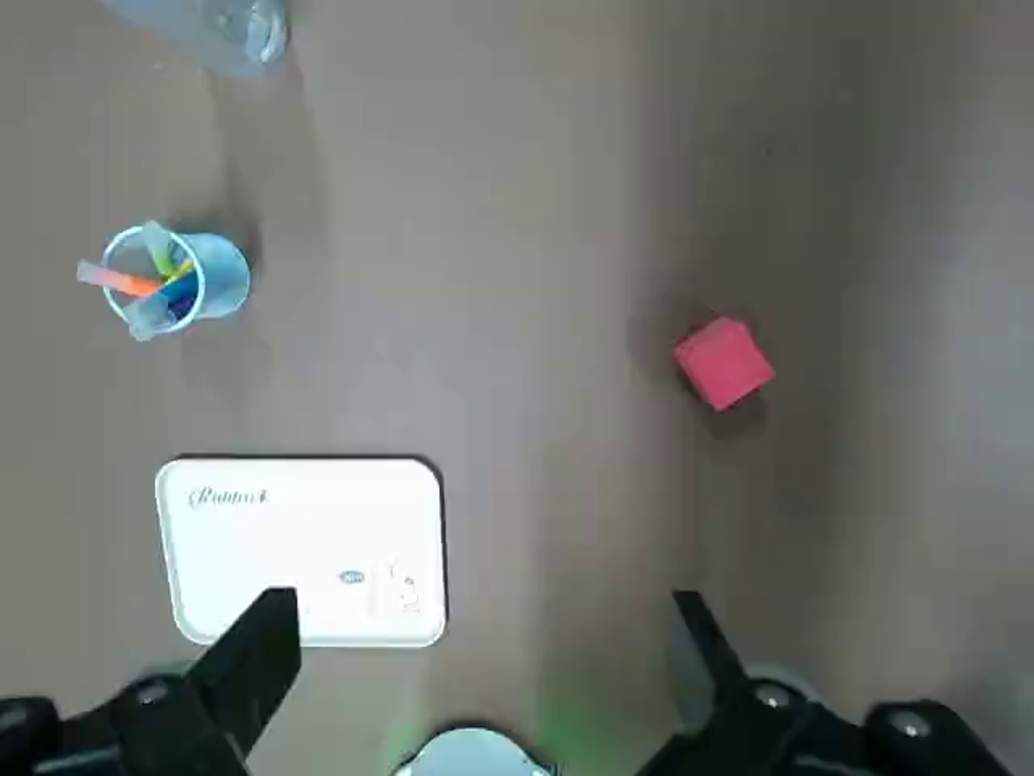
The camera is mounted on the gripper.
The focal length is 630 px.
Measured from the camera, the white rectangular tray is 68.1cm away.
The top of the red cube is 6.7cm above the table.
